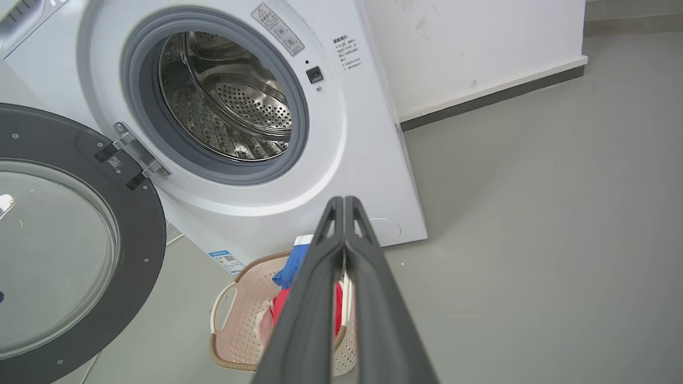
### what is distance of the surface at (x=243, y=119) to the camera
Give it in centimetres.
89.7 centimetres

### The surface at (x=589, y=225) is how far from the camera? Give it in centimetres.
54.9 centimetres

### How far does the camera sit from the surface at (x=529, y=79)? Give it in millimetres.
918 millimetres

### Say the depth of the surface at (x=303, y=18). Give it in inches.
14.2 inches

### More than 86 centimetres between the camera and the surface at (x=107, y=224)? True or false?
false

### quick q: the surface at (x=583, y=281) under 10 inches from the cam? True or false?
false

